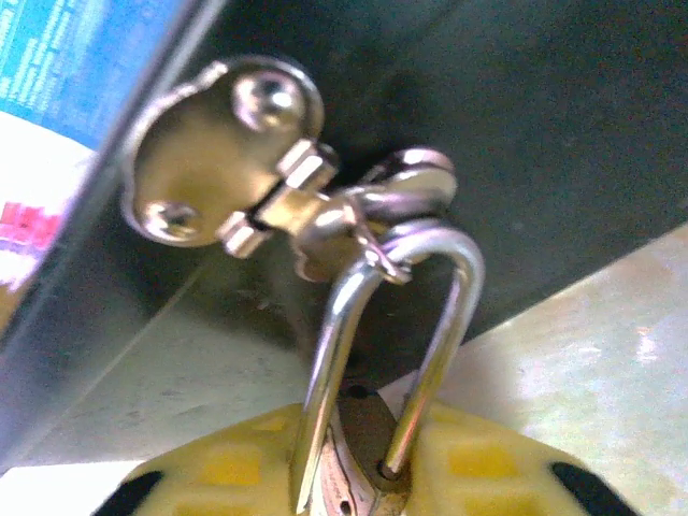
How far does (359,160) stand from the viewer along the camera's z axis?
0.200 feet

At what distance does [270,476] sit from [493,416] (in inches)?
2.14

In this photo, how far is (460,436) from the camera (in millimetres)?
72

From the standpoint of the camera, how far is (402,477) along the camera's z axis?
0.082 metres

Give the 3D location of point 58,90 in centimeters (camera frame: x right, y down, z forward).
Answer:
(-14.8, -8.6, 21.2)

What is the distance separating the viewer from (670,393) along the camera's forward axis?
0.072 m

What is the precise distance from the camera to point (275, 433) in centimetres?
7.6

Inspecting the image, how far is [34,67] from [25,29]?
16 mm

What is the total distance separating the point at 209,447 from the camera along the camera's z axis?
0.072 meters

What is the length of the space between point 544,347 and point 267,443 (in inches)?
2.35

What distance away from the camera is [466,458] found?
2.76 inches

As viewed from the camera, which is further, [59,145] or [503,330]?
[59,145]

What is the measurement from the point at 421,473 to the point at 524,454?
0.017m

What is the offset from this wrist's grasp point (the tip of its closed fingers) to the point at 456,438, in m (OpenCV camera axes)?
(0.017, -0.005, -0.021)

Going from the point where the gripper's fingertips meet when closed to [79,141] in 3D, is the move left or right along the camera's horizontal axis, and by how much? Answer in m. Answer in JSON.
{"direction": "left", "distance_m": 0.154}

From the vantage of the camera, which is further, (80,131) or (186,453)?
(80,131)

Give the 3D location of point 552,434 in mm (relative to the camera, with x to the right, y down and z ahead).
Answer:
(42, 36, 85)

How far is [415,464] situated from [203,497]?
0.037 meters

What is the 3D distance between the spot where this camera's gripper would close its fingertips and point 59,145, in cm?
23.9

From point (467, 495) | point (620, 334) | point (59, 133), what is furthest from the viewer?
point (59, 133)

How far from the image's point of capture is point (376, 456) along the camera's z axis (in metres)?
0.086

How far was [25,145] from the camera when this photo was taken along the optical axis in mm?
230

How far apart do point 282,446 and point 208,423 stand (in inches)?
2.87

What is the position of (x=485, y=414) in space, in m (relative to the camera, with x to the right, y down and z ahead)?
(0.032, 0.036, 0.095)

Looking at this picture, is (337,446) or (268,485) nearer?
(268,485)

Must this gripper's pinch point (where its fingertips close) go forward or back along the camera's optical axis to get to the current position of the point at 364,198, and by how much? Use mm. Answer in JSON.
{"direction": "back", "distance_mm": 33}

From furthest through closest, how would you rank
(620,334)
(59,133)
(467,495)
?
(59,133) → (620,334) → (467,495)
